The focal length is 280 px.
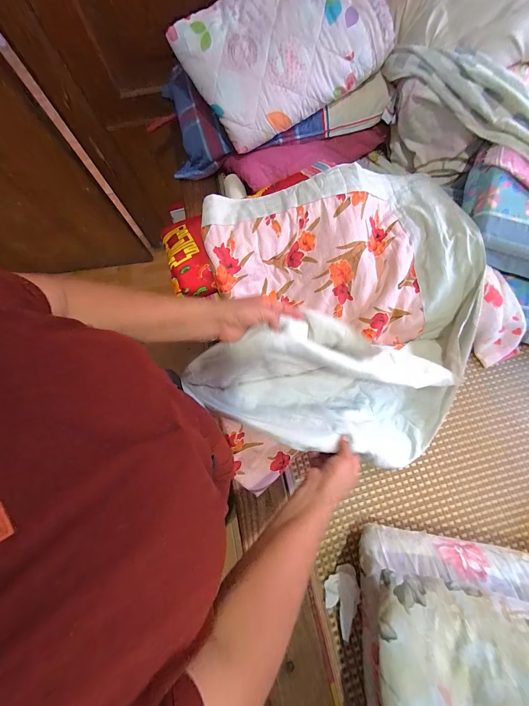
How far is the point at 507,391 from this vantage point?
0.621 meters

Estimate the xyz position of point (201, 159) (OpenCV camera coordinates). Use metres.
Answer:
(-0.182, -0.567, 0.762)

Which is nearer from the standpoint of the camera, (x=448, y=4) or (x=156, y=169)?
(x=448, y=4)

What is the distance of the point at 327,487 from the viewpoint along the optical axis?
16.11 inches

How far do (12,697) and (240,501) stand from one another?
0.482 m

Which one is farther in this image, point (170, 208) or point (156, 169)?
point (170, 208)

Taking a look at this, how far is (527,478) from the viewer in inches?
22.55

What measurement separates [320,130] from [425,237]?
16.62 inches

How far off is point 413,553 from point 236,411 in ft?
1.211

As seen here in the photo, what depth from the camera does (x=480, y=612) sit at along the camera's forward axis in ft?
1.202

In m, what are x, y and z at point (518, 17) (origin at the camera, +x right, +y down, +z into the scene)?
(0.517, -0.686, 0.488)

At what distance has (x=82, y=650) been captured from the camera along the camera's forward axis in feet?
0.504

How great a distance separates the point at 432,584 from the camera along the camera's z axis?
0.403 metres

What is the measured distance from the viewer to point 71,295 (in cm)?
32.7

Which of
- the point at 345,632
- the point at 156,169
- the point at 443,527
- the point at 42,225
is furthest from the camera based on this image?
the point at 42,225

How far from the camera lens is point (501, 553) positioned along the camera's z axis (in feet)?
1.555

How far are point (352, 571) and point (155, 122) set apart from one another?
1272 mm

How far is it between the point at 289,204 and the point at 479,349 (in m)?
0.538

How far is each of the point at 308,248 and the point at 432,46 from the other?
0.564 metres

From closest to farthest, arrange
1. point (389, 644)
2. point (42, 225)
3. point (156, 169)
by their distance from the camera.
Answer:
point (389, 644) < point (156, 169) < point (42, 225)

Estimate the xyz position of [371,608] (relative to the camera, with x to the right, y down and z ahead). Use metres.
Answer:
(0.183, 0.422, 0.512)

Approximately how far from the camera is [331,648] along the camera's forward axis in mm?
537

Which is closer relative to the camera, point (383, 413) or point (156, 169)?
point (383, 413)
